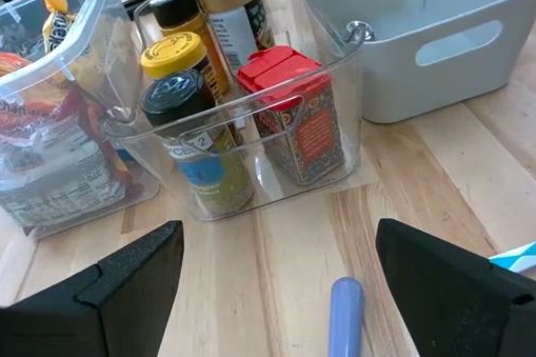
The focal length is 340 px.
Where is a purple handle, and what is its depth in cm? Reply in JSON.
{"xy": [346, 310], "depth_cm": 18.8}
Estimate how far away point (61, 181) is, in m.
0.28
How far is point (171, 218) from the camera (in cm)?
28.7
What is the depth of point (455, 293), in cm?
7.0
